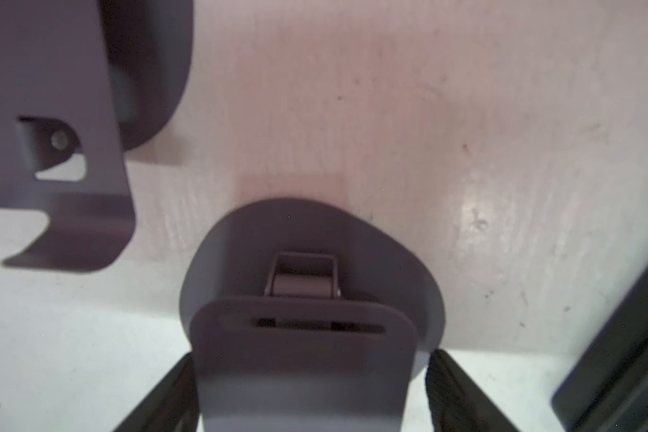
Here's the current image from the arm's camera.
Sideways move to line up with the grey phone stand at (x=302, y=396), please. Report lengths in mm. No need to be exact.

left by 5mm

